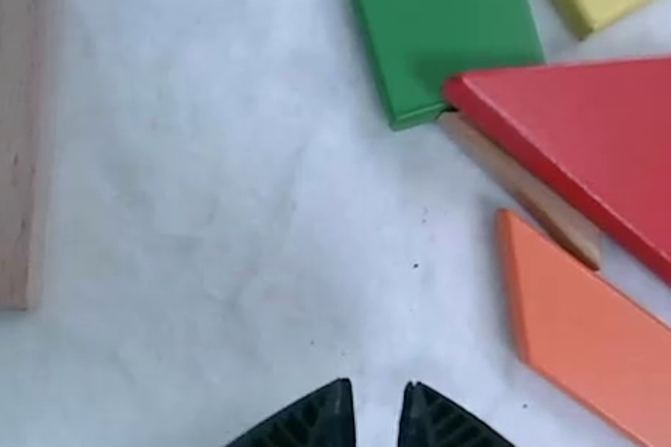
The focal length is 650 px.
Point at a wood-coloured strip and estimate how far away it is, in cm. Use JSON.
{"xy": [520, 195], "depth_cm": 14.4}
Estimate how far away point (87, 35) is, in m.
0.14
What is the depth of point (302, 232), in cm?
14.6
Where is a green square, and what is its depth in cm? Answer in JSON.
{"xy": [443, 28], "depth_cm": 13.7}
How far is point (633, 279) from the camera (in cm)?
15.1
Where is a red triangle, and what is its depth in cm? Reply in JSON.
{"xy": [635, 157], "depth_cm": 13.7}
